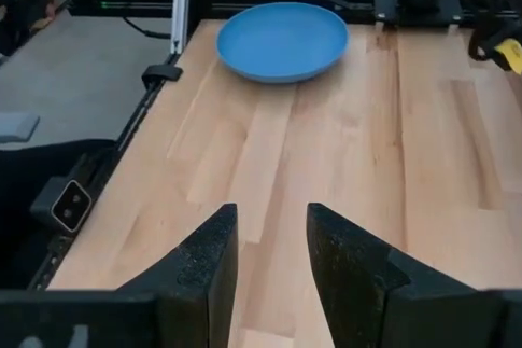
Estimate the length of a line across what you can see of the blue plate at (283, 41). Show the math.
Actual span ≈ 19.1 cm
Edge pixels: (216, 43), (347, 43)
Span in the image = 347 - 216 = 131 px
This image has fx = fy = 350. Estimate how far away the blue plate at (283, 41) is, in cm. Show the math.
Distance = focal length × actual span / span in the image = 350 × 19.1 / 131 = 51.0 cm
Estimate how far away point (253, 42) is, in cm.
54.5
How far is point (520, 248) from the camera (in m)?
0.314
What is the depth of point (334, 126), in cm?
43.2
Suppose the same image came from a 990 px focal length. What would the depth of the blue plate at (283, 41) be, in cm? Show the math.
Distance = focal length × actual span / span in the image = 990 × 19.1 / 131 = 144.3 cm
